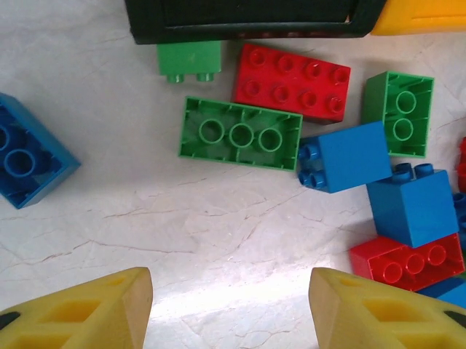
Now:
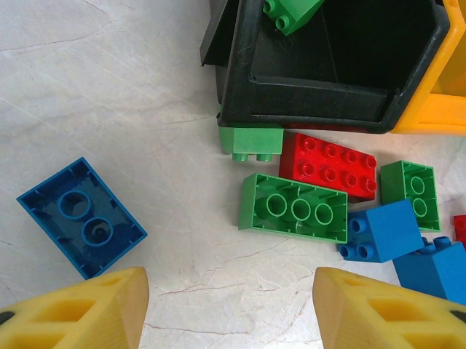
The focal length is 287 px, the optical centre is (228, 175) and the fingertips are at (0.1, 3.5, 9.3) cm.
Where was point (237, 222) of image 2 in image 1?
[180, 148]
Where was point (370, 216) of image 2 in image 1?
[323, 142]
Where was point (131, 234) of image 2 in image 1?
[53, 165]
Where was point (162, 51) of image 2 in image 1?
out of view
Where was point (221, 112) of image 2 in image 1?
[130, 27]
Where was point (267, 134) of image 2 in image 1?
[200, 49]
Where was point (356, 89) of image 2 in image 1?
out of view
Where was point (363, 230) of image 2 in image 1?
[315, 157]
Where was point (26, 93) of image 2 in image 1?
out of view
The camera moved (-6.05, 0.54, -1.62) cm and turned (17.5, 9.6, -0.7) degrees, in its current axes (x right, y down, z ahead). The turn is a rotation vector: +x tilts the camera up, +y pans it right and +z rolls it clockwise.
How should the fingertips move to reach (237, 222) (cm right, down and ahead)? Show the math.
Match in image 1: (180, 148)
Lens distortion: small
Corrected for the turn = (180, 148) rotated by (-17.5, -9.6, 0.7) degrees = (127, 237)
Disparity in x = 127 - 237 = -110 px
Pixels from centre = 127 - 228 = -101 px
Depth = (focal length * move right - pixels from centre * move ahead) / disparity = (287 * (-6.05) - (-101) * (-1.62)) / (-110) = (-1736.35 - 163.62) / (-110) = -1899.97 / (-110) = 17.3 cm
Right of the camera = (x - centre x) * depth / focal length = (237 - 228) * 17.3 / 287 = 0.5 cm
Down from the camera = (y - centre y) * depth / focal length = (222 - 175) * 17.3 / 287 = 2.8 cm
From the fingertips = (right, down, depth) - fingertips = (0.5, 2.8, 17.3) - (0.1, 3.5, 9.3) = (0.4, -0.7, 8.0) cm
Between the fingers? no
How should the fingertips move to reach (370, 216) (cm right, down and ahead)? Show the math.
Match in image 1: (323, 142)
Lens distortion: small
Corrected for the turn = (323, 142) rotated by (-17.5, -9.6, 0.7) degrees = (272, 231)
Disparity in x = 272 - 370 = -98 px
Pixels from centre = 272 - 228 = 44 px
Depth = (focal length * move right - pixels from centre * move ahead) / disparity = (287 * (-6.05) - 44 * (-1.62)) / (-98) = (-1736.35 - (-71.28)) / (-98) = -1665.07 / (-98) = 17.0 cm
Right of the camera = (x - centre x) * depth / focal length = (370 - 228) * 17.0 / 287 = 8.4 cm
Down from the camera = (y - centre y) * depth / focal length = (216 - 175) * 17.0 / 287 = 2.4 cm
From the fingertips = (right, down, depth) - fingertips = (8.4, 2.4, 17.0) - (0.1, 3.5, 9.3) = (8.3, -1.1, 7.7) cm
Between the fingers? no
